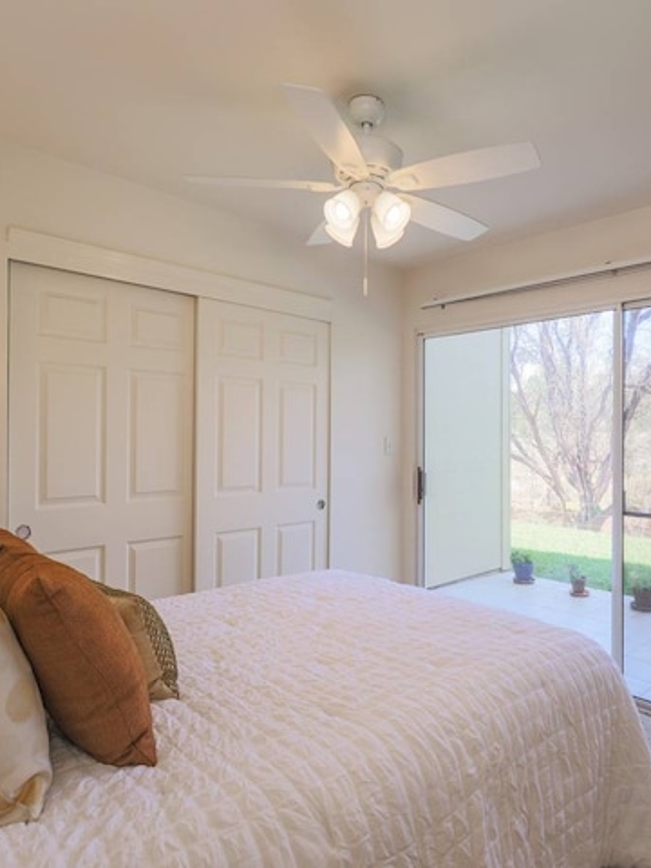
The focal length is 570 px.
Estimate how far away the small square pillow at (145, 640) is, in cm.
136.2
